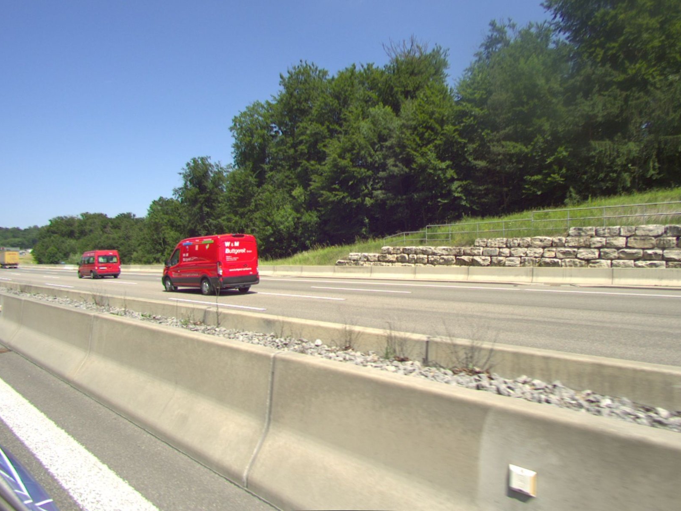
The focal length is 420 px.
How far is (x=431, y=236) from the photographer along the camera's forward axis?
1286 inches

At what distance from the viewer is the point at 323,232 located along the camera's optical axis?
164 ft

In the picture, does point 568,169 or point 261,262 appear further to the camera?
point 568,169

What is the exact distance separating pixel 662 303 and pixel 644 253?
35.5 feet

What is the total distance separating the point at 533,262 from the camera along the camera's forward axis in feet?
81.9

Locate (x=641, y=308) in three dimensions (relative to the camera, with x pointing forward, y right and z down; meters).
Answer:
(11.52, 8.23, 1.41)

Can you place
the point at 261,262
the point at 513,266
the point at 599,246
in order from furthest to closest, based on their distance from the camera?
the point at 513,266
the point at 599,246
the point at 261,262

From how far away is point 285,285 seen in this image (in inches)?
614

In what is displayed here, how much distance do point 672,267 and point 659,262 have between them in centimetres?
54

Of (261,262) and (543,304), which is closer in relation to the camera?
(543,304)

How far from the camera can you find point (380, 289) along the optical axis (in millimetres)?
19774

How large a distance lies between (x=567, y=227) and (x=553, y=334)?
1932 centimetres

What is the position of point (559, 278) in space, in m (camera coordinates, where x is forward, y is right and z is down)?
(20.62, 10.71, 1.08)

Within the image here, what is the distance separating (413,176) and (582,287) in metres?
24.7

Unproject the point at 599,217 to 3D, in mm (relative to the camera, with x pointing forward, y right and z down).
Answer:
(25816, 15883, -2271)

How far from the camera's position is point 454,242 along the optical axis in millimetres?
29328

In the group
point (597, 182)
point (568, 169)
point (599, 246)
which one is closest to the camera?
point (599, 246)

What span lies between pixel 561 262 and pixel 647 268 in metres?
4.01

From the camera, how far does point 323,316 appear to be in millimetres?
10864

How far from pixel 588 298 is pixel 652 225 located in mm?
10407

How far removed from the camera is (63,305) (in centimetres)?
847

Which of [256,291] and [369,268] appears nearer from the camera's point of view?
[256,291]

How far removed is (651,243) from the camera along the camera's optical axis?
21.3 meters
